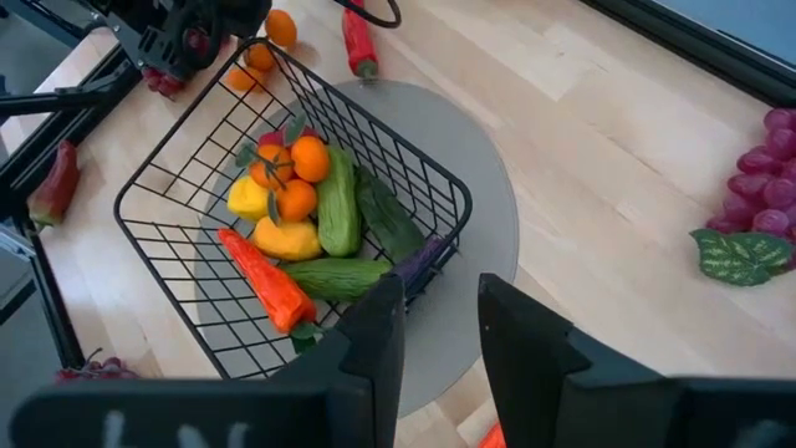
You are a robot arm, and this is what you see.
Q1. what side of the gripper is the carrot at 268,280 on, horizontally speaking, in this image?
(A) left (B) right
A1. A

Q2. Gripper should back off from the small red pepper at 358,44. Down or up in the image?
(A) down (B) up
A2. A

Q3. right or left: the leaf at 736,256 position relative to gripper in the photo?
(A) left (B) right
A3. B

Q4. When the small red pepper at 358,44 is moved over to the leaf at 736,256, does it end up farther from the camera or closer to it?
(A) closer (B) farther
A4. A

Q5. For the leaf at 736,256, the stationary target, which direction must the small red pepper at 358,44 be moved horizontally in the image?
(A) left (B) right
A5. B

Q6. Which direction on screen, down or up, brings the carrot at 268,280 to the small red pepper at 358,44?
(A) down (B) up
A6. B

